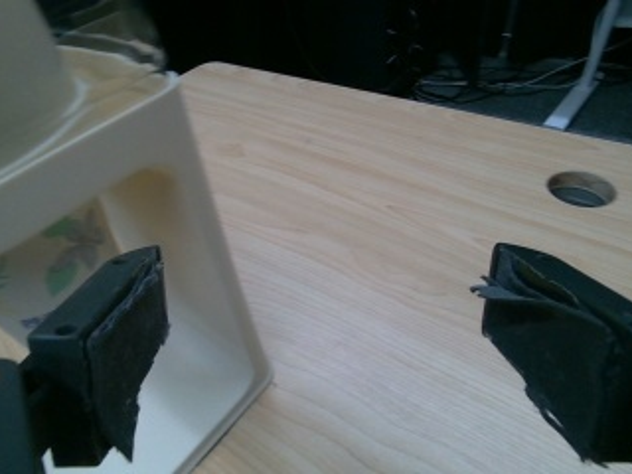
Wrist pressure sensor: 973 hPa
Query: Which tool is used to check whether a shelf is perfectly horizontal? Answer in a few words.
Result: A spirit level
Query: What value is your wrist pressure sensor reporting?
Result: The wrist pressure sensor is reporting 973 hPa.
Query: Is point (425, 153) less than 0.27 m out from the lens?
Result: nope
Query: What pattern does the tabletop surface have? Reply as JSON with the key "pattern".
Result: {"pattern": "light wood grain"}
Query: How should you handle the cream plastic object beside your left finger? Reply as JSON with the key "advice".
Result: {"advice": "Move slowly and grip it gently so it doesn't tip over or get scratched."}
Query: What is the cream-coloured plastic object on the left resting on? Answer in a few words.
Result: A wooden-looking tabletop
